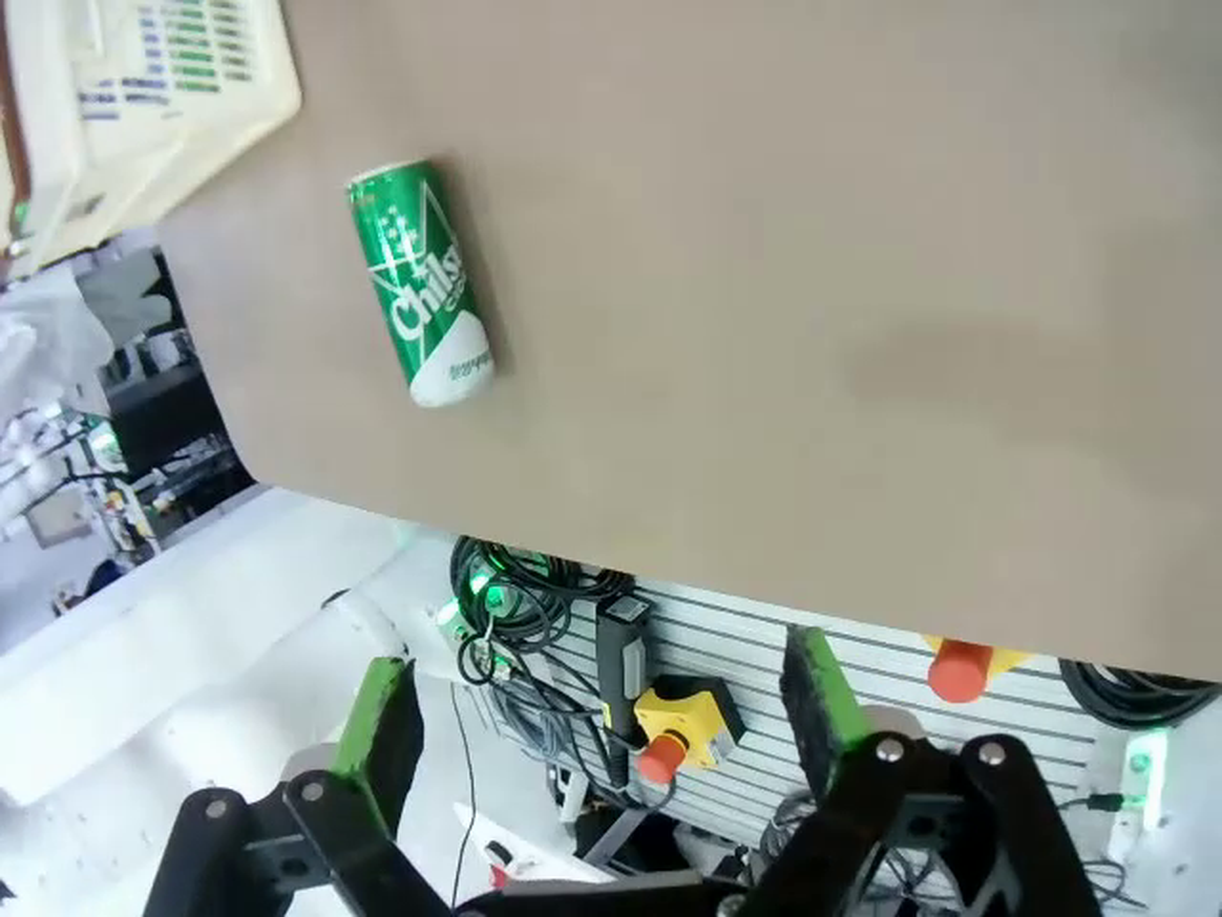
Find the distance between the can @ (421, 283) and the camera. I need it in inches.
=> The can @ (421, 283) sits about 13.8 in away.
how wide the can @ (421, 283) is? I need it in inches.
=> It's about 2.1 in across.
